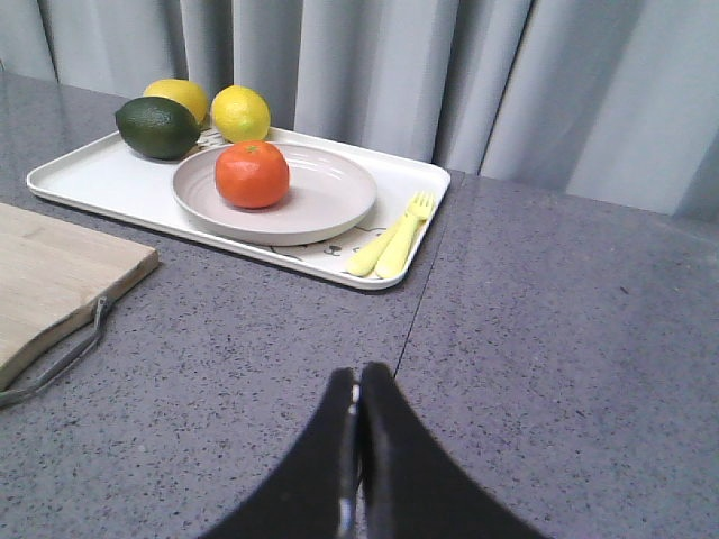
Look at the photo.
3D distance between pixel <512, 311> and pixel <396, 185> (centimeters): 22.9
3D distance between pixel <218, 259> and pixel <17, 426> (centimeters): 19.7
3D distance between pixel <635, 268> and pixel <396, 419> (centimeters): 51.4
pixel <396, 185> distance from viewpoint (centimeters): 62.6
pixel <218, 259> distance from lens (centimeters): 47.2
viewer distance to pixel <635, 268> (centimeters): 53.2
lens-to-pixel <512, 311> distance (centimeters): 45.4
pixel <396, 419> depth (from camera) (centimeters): 8.9
